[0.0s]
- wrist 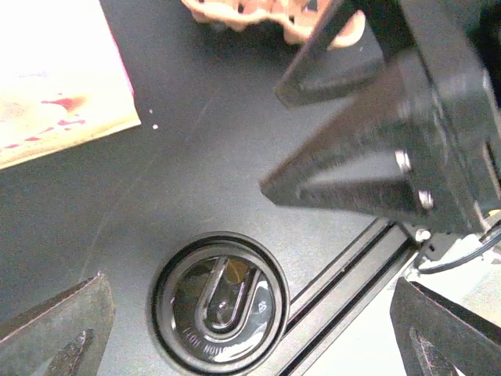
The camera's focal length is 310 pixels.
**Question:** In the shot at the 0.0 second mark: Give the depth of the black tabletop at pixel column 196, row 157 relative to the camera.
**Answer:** The depth at the black tabletop at pixel column 196, row 157 is 31.6 centimeters.

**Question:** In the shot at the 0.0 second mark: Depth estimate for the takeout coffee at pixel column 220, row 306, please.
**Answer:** The picture puts the takeout coffee at pixel column 220, row 306 at a depth of 17.8 centimeters.

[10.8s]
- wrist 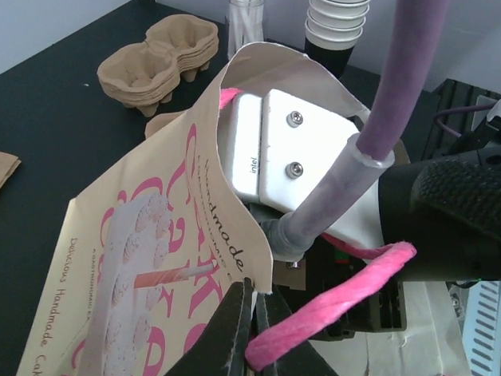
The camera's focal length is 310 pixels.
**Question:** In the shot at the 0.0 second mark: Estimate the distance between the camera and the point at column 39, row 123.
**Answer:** From the lens, the point at column 39, row 123 is about 20.7 centimeters away.

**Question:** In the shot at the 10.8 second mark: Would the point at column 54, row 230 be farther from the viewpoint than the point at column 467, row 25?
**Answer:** no

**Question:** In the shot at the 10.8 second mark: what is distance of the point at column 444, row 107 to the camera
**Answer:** The distance between the lens and the point at column 444, row 107 is 54.2 centimeters.

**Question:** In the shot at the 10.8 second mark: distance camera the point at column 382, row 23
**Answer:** Along the camera's viewing axis, the point at column 382, row 23 is 57.9 centimeters out.

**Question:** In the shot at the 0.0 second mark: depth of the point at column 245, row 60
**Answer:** The distance between the lens and the point at column 245, row 60 is 35.1 centimeters.

